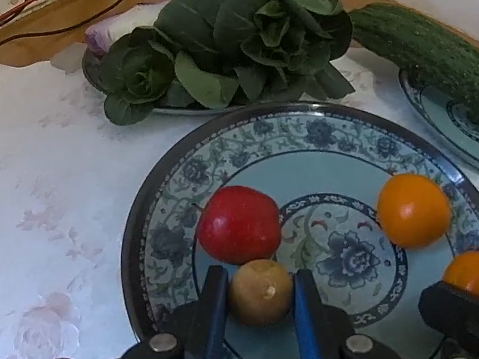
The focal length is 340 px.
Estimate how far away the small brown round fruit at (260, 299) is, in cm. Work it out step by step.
Real size ~ 2.4 cm
Edge pixels: (260, 259), (260, 327)
Size in pixels = 327 - 259 = 68 px
Depth = focal length * real size / size in pixels = 340 * 2.4 / 68 = 12.0 cm
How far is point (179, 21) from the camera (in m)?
0.166
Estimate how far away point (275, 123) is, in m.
0.182
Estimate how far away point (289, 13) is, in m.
0.180
